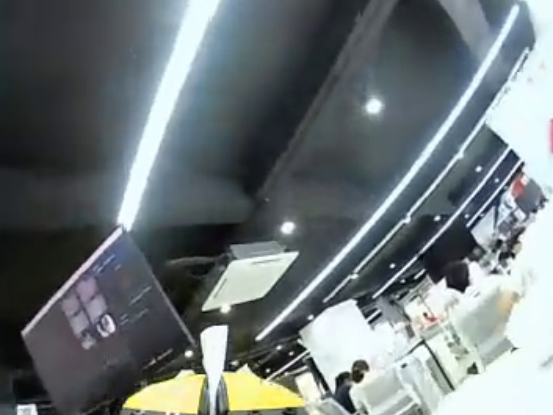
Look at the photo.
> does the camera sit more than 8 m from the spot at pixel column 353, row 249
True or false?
false
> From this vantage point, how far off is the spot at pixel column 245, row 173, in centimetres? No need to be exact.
Looks like 296 cm.
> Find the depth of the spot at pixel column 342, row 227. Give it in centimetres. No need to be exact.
I'd say 449 cm.
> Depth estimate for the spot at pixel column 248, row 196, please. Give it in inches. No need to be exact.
It's 125 in away.
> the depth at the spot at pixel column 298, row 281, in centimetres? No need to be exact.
I'd estimate 492 cm.
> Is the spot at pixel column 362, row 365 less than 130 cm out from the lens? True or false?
false
